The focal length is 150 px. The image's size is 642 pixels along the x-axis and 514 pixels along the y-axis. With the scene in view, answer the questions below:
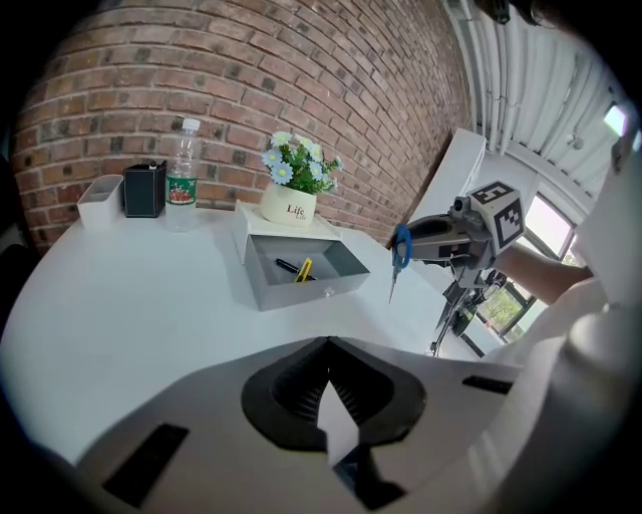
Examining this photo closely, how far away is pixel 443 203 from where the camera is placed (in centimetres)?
98.7

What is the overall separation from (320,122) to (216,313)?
622 mm

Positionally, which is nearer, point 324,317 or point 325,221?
point 324,317

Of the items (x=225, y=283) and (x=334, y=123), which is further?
(x=334, y=123)

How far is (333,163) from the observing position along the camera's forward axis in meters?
0.271

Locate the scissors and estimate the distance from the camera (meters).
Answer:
(399, 249), 0.201 meters

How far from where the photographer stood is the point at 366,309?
1.025ft

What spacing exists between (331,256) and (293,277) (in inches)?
5.74

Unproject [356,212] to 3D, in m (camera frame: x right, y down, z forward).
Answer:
(0.190, -0.274, 0.844)

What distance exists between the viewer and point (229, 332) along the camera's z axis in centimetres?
16.2

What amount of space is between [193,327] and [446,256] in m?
0.344

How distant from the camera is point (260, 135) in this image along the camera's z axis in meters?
0.357

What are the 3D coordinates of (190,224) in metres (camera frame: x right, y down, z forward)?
(-0.297, -0.079, 0.268)

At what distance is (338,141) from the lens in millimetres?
506

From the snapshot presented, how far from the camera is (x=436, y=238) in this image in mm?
178

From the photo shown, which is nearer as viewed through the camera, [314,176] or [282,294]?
[282,294]

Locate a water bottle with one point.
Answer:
(182, 173)

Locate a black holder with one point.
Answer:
[145,189]

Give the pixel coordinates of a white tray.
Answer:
(99, 198)

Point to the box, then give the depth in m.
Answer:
(262, 287), 0.194 m

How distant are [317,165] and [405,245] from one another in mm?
209

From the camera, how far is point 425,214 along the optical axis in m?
1.097
